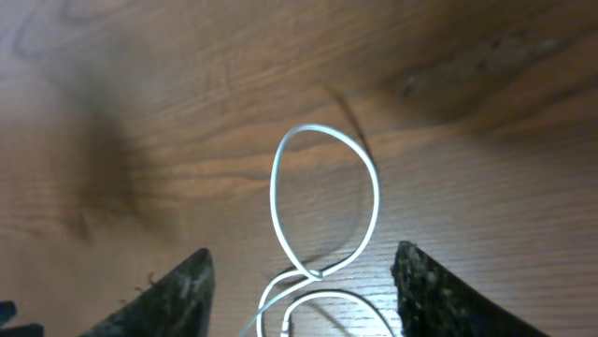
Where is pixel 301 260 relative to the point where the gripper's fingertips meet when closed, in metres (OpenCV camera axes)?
(0.004, 0.035, 0.131)

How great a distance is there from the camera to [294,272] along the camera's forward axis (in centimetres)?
22.1

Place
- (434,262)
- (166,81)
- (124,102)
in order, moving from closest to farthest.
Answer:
1. (434,262)
2. (166,81)
3. (124,102)

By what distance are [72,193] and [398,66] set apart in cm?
37.5

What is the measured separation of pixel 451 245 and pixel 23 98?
1.704 ft

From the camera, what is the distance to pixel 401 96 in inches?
7.64

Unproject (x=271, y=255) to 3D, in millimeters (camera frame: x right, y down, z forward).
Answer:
(-19, 69, 236)

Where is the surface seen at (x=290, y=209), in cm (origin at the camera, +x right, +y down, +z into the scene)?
(-0.5, 3.2, 22.9)

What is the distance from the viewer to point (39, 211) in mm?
382

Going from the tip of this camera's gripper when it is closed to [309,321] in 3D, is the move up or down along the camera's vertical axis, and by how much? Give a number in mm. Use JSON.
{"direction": "down", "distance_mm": 79}

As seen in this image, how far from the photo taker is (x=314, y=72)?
220 mm

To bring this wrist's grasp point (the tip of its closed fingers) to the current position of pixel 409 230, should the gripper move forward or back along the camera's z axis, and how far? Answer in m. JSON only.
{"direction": "forward", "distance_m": 0.098}

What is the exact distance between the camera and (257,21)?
24.0cm

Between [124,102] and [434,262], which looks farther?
[124,102]

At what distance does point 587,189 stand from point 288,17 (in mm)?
213

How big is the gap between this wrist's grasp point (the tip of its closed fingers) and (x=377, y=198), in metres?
0.119

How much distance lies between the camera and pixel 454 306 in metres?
0.065

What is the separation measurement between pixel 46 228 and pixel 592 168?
519mm

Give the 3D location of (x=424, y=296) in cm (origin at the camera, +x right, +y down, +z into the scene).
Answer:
(3.4, 3.4, 8.0)

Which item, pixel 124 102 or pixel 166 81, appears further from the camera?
pixel 124 102

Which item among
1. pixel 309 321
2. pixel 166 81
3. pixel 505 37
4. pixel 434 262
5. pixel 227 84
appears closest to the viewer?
pixel 434 262

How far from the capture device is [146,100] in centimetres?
29.6

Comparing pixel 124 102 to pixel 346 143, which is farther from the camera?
pixel 124 102

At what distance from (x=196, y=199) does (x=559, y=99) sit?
0.856 feet

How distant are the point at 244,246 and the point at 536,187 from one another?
20.0 cm

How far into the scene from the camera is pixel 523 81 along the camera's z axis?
16.6 centimetres

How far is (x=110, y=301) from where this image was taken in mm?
322
